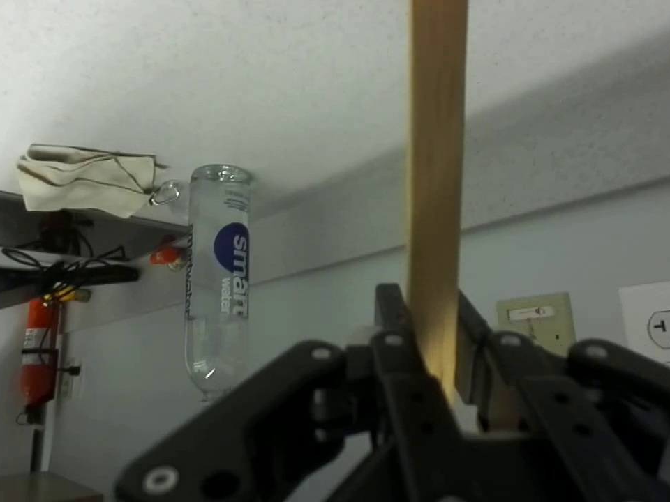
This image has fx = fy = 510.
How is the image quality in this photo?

Dim, slightly soft and grainy.

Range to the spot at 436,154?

5 inches.

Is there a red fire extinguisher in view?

Yes, there is a red fire extinguisher at the left side.

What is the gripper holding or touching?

It appears to be holding a long, light-coloured wooden stick.

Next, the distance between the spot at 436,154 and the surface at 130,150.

20 inches.

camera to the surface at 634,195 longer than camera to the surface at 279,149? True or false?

False.

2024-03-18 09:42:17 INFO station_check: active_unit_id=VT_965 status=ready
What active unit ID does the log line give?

The active unit ID is VT_965.

